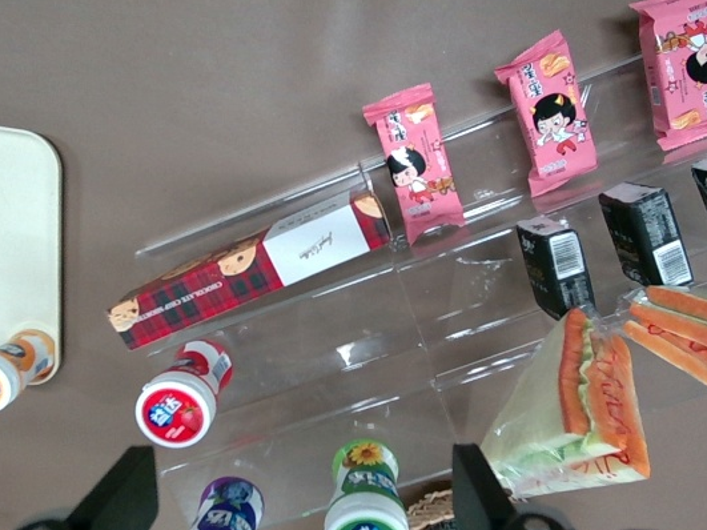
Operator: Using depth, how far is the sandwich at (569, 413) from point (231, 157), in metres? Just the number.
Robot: 0.364
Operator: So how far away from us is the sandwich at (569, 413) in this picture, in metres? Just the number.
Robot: 0.287
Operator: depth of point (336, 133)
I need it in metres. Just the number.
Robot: 0.484
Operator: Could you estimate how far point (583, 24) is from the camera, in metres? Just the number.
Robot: 0.460
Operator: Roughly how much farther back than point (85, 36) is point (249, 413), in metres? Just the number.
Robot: 0.072
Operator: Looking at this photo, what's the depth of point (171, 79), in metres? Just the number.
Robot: 0.473
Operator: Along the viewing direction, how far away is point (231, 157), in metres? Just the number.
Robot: 0.490
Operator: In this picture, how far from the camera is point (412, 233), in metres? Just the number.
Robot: 0.441
